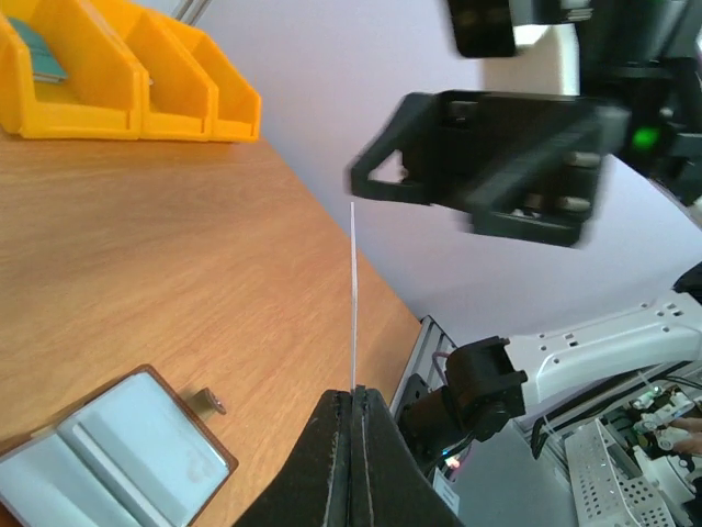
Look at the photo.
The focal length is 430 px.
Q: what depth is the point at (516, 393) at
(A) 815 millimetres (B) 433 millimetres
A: B
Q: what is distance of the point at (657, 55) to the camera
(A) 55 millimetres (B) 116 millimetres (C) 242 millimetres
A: C
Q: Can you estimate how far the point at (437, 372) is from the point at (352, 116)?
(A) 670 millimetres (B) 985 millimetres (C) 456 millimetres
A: C
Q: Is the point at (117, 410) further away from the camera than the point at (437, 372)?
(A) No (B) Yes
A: A
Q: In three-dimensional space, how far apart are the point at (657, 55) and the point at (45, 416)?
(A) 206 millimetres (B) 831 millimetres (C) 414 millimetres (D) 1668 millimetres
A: C
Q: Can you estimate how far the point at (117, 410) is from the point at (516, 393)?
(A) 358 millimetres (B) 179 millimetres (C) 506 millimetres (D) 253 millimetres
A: A
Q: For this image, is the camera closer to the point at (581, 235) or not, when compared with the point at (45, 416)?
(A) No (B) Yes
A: B
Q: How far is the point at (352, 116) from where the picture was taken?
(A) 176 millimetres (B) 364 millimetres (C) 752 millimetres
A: C
